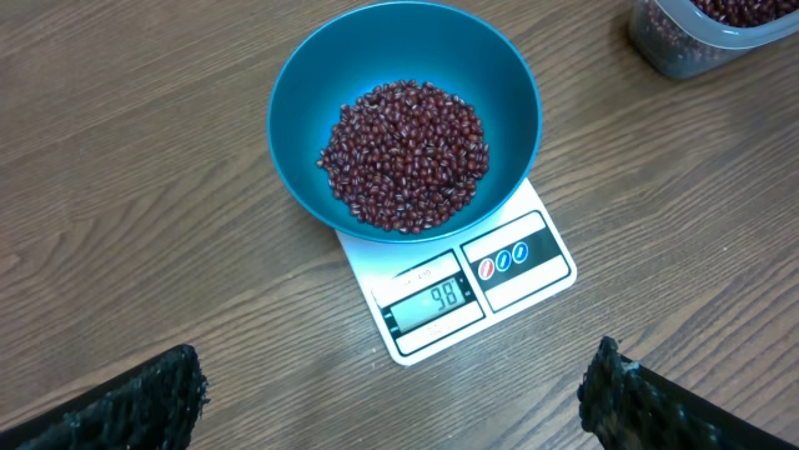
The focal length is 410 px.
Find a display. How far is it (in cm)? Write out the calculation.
Location: (440, 299)
Opposite edges: (396, 319), (459, 290)
Size in pixels = √((459 - 396)² + (319 - 290)²) = 69 px
Real size ≈ 5.1 cm
Depth = focal length · real size / size in pixels = 410 · 5.1 / 69 = 30.3 cm
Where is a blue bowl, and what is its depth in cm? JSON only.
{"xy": [390, 43], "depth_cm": 29.5}
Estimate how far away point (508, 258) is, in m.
0.303
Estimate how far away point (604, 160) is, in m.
0.343
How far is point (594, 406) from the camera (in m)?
0.097
